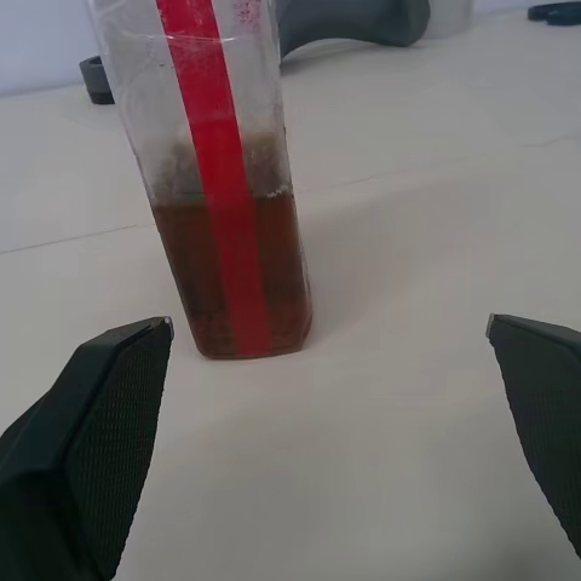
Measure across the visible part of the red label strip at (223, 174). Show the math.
True size ≈ 1.3 cm
Edge pixels: (202, 179), (245, 169)
Apparent size = sqrt((245 - 202)^2 + (179 - 169)^2) = 44 px
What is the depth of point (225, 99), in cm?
13.1
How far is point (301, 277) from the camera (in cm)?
16.8
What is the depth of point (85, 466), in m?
0.06
